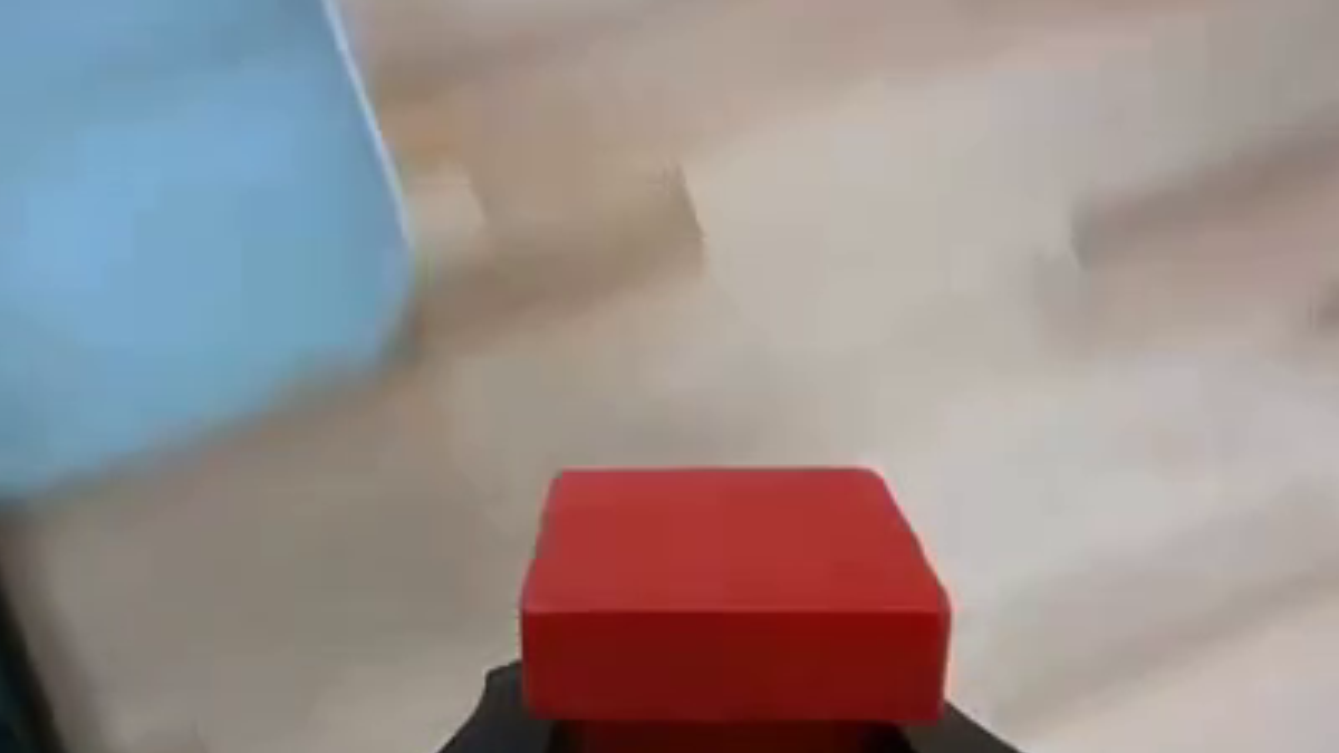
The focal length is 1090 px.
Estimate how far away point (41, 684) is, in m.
0.281
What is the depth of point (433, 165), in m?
0.284
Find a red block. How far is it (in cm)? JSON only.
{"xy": [731, 604], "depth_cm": 8.0}
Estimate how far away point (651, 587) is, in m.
0.084
